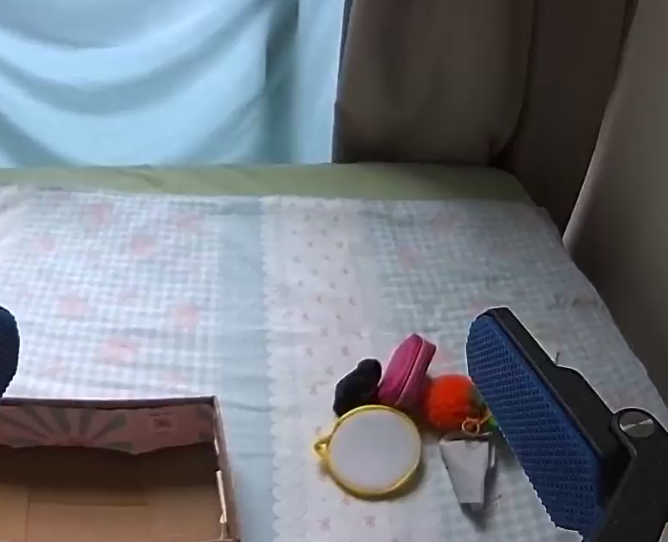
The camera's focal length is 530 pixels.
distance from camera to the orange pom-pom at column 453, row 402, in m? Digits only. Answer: 0.650
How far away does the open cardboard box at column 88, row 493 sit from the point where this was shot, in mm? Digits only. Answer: 542
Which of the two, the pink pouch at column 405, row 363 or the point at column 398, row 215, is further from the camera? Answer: point at column 398, row 215
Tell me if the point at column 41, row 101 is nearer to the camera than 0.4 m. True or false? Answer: False
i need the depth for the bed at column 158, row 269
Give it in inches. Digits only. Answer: 32.4
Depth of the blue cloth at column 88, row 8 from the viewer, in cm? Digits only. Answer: 92.0
